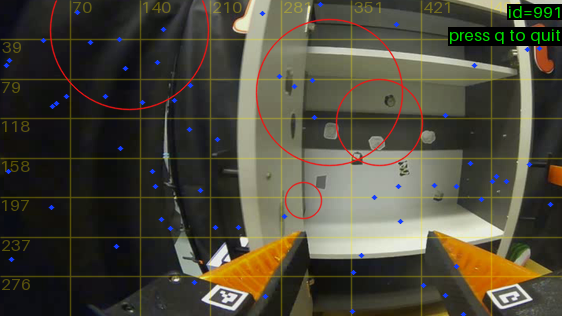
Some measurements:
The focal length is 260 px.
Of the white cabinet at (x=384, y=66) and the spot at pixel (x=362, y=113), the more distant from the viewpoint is the spot at pixel (x=362, y=113).
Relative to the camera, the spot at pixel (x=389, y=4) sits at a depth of 41.5 centimeters.
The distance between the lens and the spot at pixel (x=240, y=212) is 82.0 centimeters.
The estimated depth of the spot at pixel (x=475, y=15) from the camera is 34.8 centimeters.
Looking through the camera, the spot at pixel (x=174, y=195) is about 81.0 centimeters away.
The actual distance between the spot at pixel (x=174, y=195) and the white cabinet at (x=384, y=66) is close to 77.7 centimeters.
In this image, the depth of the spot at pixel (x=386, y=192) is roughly 67.6 centimeters.
